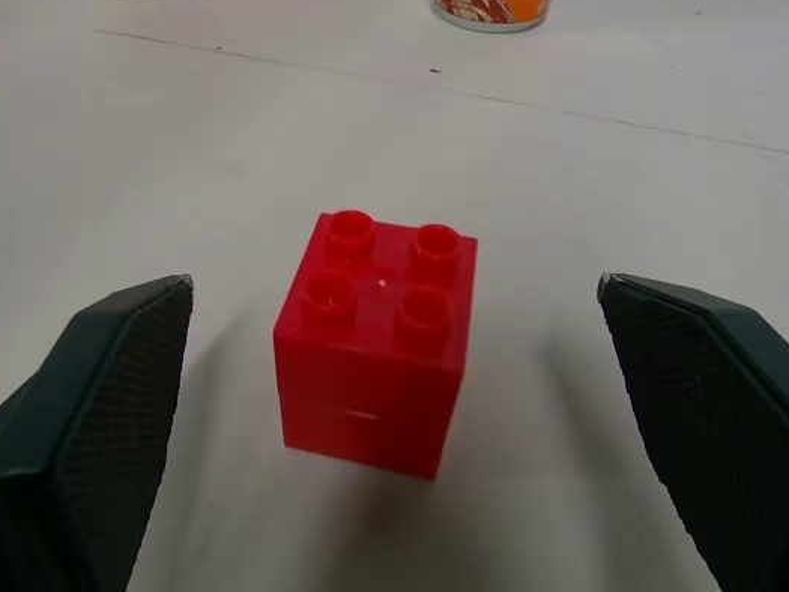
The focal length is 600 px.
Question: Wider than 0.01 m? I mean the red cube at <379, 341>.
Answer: Yes

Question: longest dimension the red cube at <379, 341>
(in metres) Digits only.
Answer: 0.047

